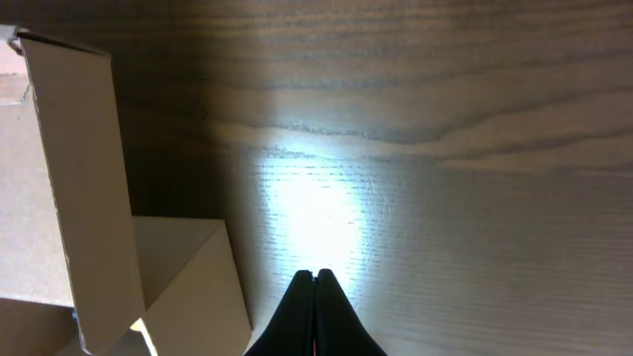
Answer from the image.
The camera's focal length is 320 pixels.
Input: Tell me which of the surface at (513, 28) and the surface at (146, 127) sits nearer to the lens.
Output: The surface at (513, 28).
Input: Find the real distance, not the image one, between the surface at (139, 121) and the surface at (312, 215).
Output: ~14.6cm.
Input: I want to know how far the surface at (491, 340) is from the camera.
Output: ~25.3cm.
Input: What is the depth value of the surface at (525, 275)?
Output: ~22.1cm.
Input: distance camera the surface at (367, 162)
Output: ~21.2cm.
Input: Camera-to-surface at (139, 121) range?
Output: ~23.7cm.
